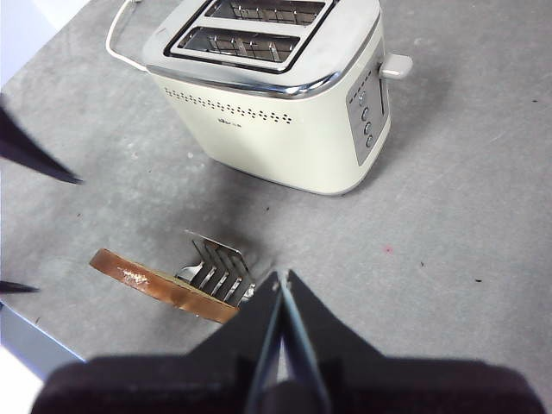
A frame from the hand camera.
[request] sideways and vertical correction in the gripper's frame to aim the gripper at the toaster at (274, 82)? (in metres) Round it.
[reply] It's 0.01 m to the left and 0.05 m up.
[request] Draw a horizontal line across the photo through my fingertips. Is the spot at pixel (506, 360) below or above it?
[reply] The spot at pixel (506, 360) appears below the fingertips in the photo.
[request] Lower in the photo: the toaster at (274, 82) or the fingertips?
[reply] In the photo, the fingertips appear lower than the toaster at (274, 82).
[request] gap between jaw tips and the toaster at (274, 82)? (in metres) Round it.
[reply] That's about 0.25 m.
